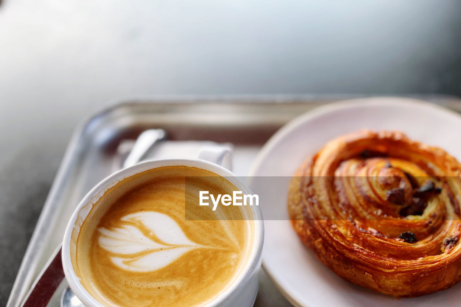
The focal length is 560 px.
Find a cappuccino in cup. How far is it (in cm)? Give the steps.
Position in the image: (162, 243)
Edges: (73, 267), (252, 219)
Span in the image = sqrt((252 - 73)^2 + (267 - 219)^2) = 185 px
Real span ≈ 8.5 cm
Distance = focal length * real span / span in the image = 560 * 8.5 / 185 = 25.7 cm
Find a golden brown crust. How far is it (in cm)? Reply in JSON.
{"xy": [390, 213], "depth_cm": 29.4}
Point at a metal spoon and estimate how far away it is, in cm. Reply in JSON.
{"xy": [134, 158], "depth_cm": 34.4}
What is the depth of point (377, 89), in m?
0.446
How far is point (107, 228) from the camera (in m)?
0.264
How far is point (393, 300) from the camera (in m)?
0.274
